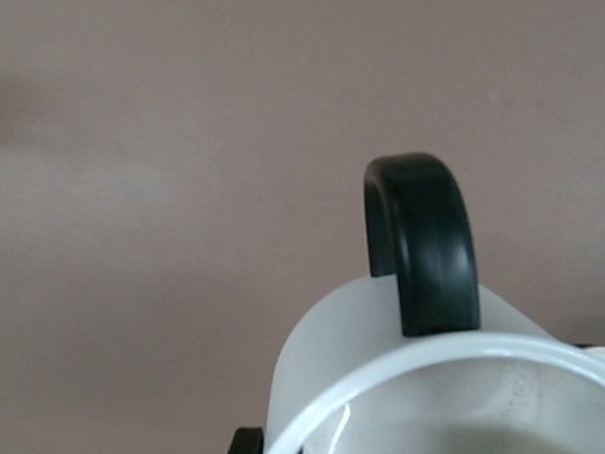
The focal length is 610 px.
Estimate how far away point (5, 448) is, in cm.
47.4
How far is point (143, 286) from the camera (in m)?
0.459
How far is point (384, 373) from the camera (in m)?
0.118
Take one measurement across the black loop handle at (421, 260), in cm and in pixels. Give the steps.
True size ≈ 4.0 cm
Edges: (409, 155), (431, 335)
Size in the image = √((431 - 409)² + (335 - 155)²) = 181 px
